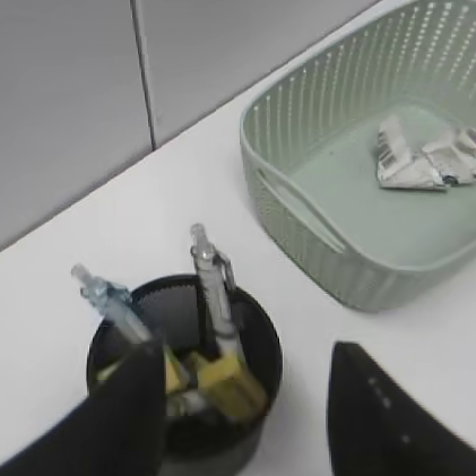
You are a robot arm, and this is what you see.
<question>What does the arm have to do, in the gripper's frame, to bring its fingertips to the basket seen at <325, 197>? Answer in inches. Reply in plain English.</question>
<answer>Using the gripper's own axes, the move from the fingertips to the basket seen at <325, 197> is 2.4 inches to the right, 1.7 inches down and 11.3 inches forward.</answer>
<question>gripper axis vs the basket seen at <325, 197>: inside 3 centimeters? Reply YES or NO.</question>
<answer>NO</answer>
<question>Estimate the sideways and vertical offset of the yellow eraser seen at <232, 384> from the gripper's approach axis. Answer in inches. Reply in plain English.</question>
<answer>Aligning the claw with the yellow eraser seen at <232, 384> in gripper coordinates takes 0.2 inches to the left and 2.7 inches down.</answer>
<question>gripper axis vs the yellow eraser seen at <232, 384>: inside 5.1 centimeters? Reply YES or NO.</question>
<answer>NO</answer>
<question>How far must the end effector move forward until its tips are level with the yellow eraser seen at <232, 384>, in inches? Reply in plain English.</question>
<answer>The remaining forward travel before the fingers are even with the yellow eraser seen at <232, 384> is 3.8 inches.</answer>
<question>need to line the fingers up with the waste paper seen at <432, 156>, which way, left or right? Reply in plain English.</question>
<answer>To reach the waste paper seen at <432, 156>, the hand has to go right.</answer>
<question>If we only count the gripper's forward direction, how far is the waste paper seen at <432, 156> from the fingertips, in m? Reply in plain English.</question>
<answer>The forward distance from the fingertips along the gripper's pointing direction to the waste paper seen at <432, 156> is 0.291 meters.</answer>
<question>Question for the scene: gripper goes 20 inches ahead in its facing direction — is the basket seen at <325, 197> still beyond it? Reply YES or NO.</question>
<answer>NO</answer>
